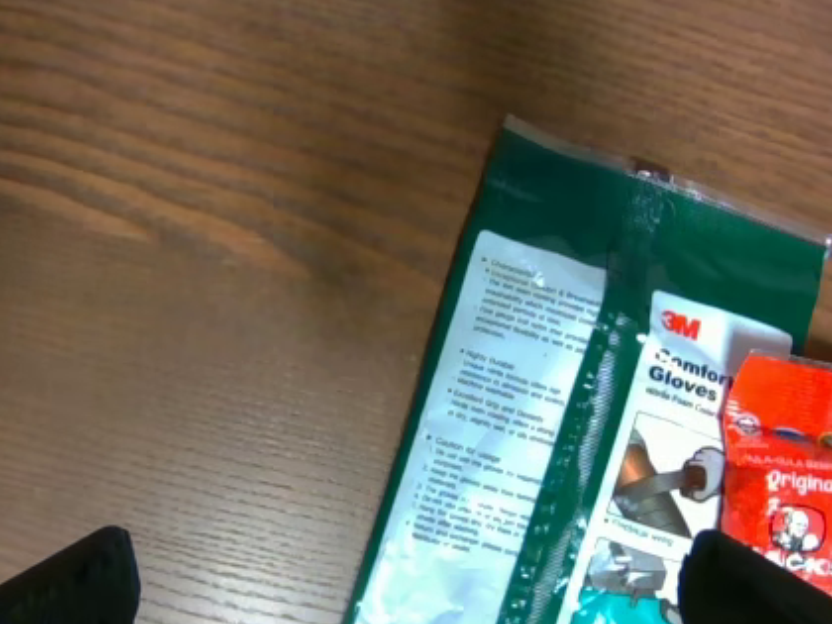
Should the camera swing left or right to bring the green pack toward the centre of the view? right
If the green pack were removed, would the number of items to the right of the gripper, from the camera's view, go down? yes
